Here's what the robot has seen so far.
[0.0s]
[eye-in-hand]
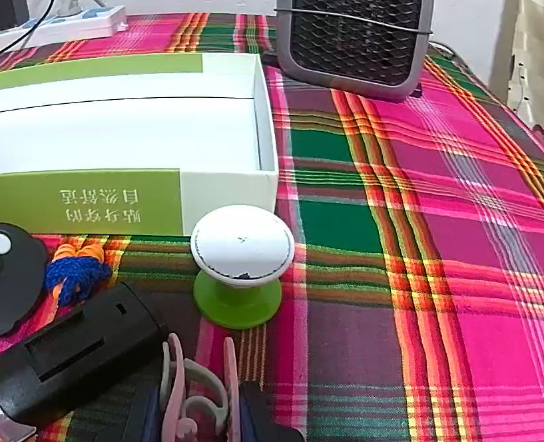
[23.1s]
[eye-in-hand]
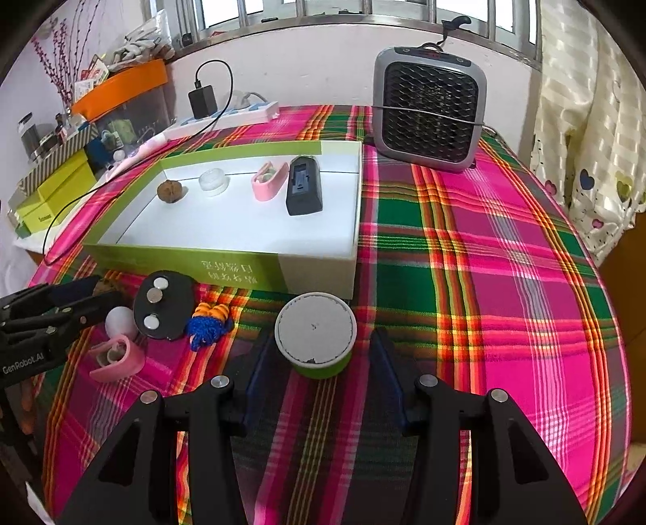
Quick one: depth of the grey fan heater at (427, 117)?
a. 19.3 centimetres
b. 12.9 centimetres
a.
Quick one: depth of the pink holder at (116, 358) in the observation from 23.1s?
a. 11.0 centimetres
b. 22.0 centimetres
a.
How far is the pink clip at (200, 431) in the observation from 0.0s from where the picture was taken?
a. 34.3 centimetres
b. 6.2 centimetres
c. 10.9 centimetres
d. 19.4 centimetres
c.
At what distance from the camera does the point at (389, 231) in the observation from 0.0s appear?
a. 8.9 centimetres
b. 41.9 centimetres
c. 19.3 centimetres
c.
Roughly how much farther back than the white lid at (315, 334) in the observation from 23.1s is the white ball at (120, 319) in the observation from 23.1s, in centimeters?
2.1 centimetres
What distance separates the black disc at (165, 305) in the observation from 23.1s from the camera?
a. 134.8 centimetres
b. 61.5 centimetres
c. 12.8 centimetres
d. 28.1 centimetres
c.
